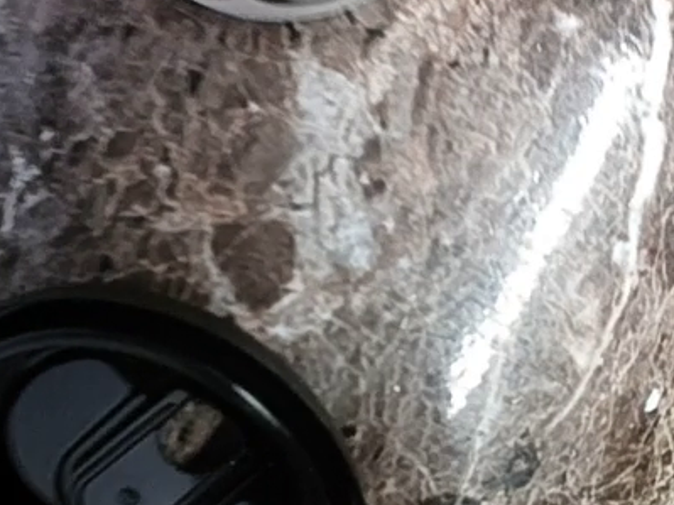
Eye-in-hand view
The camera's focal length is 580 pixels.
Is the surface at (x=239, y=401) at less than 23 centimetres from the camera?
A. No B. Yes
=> B. Yes
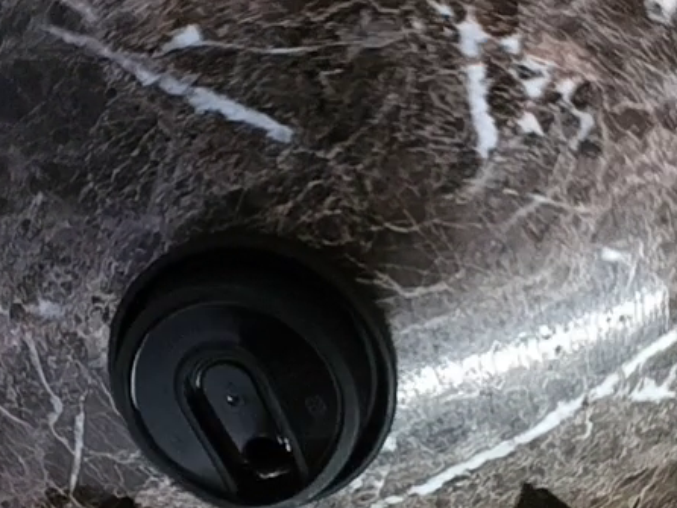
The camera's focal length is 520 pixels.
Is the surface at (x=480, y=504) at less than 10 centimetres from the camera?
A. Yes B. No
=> B. No
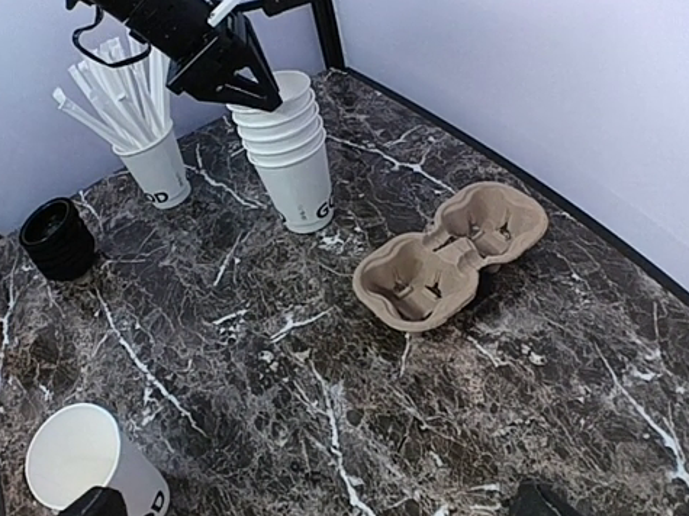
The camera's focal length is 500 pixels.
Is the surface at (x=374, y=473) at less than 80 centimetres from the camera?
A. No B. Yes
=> B. Yes
